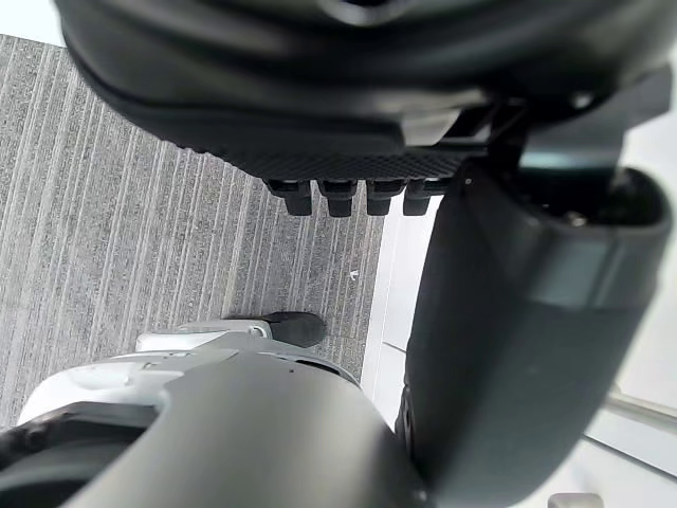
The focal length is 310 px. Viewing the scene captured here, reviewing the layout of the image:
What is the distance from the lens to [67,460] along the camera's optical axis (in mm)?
71

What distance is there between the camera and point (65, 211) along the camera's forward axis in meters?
0.56

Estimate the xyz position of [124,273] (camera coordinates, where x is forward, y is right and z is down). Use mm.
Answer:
(575, -417, 7)

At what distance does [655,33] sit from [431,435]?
7.5cm

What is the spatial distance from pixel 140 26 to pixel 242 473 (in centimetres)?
7.6

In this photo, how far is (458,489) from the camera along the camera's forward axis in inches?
2.72

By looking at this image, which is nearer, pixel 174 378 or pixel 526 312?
pixel 526 312

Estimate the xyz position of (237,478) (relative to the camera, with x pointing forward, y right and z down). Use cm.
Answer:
(6.1, -2.2, 4.0)

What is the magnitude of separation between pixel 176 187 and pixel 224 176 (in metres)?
0.09

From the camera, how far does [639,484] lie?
155 millimetres

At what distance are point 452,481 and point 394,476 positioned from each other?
13 mm

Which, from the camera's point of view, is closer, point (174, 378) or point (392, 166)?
point (392, 166)

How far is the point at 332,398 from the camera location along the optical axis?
91 mm

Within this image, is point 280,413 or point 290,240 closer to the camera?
point 280,413

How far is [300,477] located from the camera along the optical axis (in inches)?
2.46

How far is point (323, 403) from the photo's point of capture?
0.09m

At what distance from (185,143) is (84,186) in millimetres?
691

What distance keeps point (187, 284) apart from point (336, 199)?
0.56m

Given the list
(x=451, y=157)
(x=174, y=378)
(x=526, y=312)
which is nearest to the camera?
(x=526, y=312)

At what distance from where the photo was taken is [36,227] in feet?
1.80

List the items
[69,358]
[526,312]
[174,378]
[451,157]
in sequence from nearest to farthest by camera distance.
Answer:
[526,312] < [451,157] < [174,378] < [69,358]

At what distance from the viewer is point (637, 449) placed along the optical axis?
16.0cm

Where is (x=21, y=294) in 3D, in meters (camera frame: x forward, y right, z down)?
(0.541, -0.578, 0.044)
